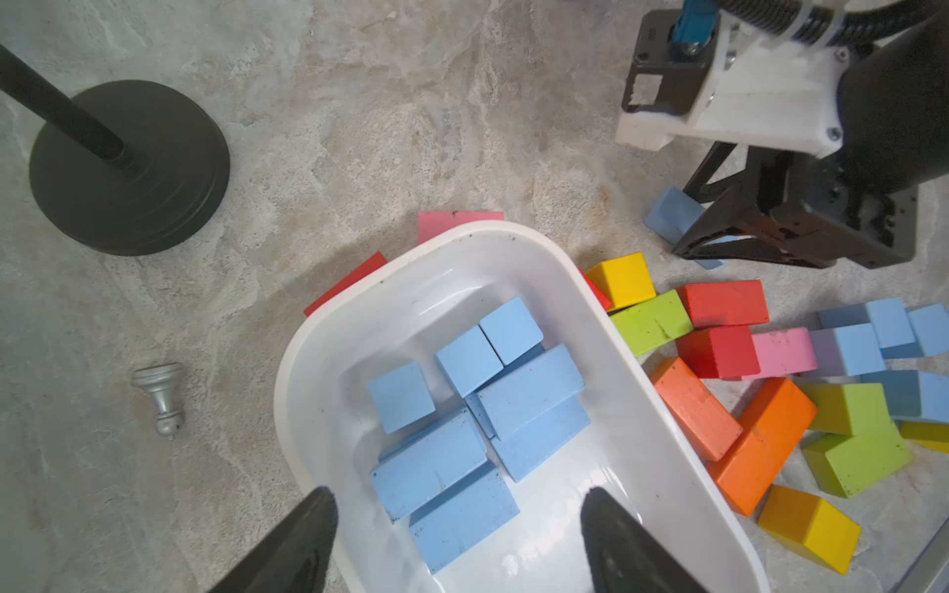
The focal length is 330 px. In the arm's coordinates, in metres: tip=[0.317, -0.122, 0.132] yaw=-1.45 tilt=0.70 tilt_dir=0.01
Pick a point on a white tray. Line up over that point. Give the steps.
White tray: pixel (359, 329)
Spot straight below the gripper: (447, 448)
Gap right in the picture ≈ -0.051 m
Gap up in the picture ≈ 0.062 m
Picture right, in the arm's axes = (cos(yaw), sin(yaw)) = (cos(-1.45), sin(-1.45)) = (0.121, -0.993)
Picture up, in the arm's axes = (-sin(yaw), cos(yaw)) = (0.993, 0.121)
Move = gap right × picture right + gap up × picture up = -0.051 × (0.121, -0.993) + 0.062 × (0.993, 0.121) = (0.055, 0.058) m
Target = tip + move = (0.317, -0.122) + (0.055, 0.058) = (0.372, -0.064) m
Length of the move = √(0.055² + 0.058²) = 0.080 m
Lined up before the move (within 0.02 m)? 0.080 ≥ 0.02, so no
